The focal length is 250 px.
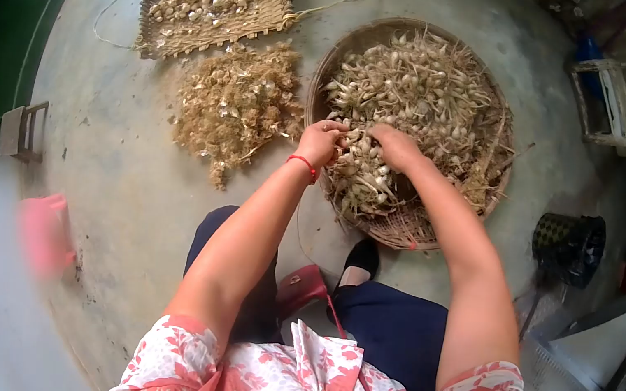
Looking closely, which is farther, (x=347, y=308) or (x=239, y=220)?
(x=347, y=308)

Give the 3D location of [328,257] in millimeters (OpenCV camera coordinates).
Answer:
(40, 158, 637)

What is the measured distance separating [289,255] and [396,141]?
0.372m

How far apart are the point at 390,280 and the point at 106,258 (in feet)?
2.972

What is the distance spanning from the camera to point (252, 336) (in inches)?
17.88

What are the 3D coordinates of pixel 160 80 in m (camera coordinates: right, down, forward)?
(-0.414, -0.321, 0.549)

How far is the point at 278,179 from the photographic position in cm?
34.6

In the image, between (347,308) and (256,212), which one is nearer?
(256,212)

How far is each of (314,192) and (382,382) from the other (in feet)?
1.480

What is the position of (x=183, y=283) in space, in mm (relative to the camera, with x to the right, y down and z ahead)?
(-148, 98, 249)

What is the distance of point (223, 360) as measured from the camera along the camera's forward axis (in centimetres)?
21.0

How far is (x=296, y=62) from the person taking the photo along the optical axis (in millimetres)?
548

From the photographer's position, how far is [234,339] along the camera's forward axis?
45.2 centimetres

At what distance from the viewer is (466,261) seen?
271mm

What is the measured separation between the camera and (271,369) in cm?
20.6

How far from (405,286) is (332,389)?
1.680ft

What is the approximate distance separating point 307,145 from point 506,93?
0.718 m

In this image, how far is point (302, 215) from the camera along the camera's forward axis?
1.936ft

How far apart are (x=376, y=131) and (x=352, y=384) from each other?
450mm

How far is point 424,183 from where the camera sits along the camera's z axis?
0.386 m
